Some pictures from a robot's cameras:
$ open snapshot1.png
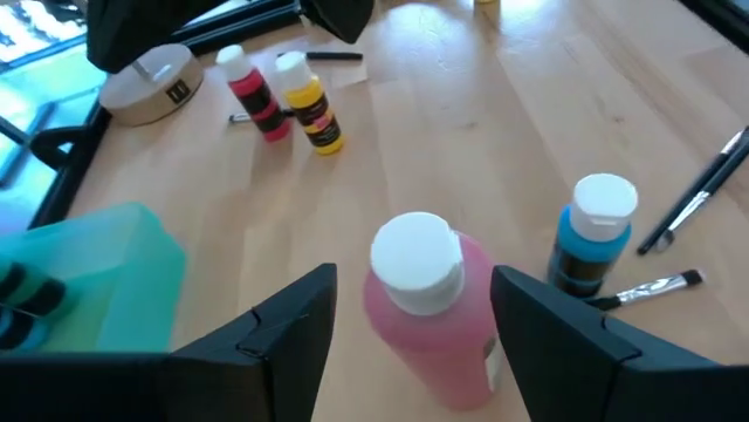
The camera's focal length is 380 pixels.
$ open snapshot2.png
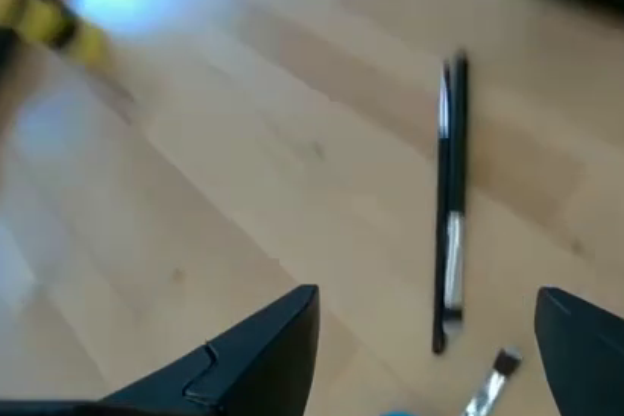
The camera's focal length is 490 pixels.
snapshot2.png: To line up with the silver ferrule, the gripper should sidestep right.
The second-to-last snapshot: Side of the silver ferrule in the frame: right.
